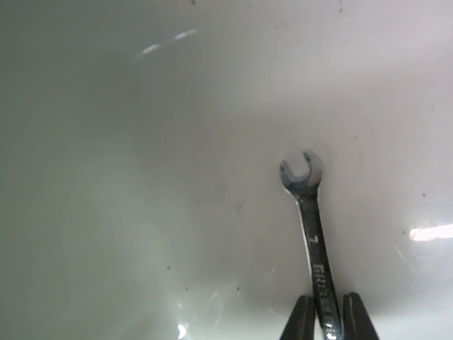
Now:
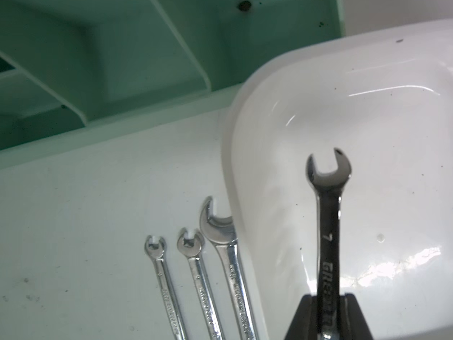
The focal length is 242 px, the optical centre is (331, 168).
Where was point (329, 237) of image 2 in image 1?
moved
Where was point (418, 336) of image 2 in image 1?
out of view
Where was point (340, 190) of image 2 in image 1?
moved
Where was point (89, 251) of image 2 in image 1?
out of view
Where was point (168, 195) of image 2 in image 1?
out of view
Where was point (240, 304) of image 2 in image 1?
out of view
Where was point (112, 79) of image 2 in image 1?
out of view
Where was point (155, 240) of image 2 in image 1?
out of view
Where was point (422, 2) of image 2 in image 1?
out of view
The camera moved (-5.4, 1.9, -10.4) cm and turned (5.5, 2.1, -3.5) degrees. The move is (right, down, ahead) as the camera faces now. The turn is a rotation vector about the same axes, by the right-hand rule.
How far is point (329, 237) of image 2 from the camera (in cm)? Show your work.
In image 1: it moved, so can't triangulate
Estimated depth ~ 8.3 cm
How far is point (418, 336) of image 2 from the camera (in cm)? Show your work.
In image 1: out of view, so can't triangulate
Estimated depth ~ 20.2 cm
